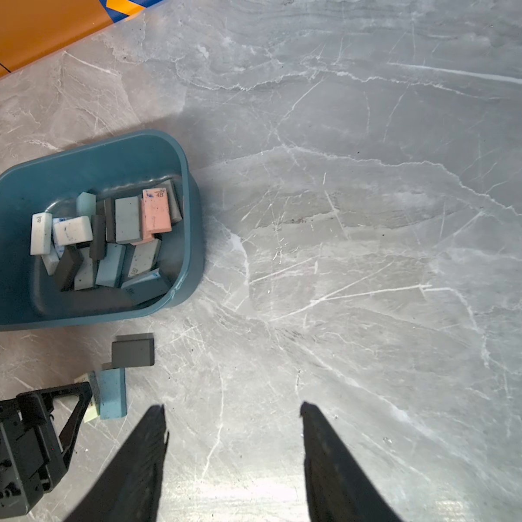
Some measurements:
the dark eraser at [131, 352] depth along approach from the jaw tips - 16.3 cm.
the blue eraser at [148, 285] from gripper fingertips - 22.0 cm.
the dark eraser at [131, 352] left-right relation to gripper - Left.
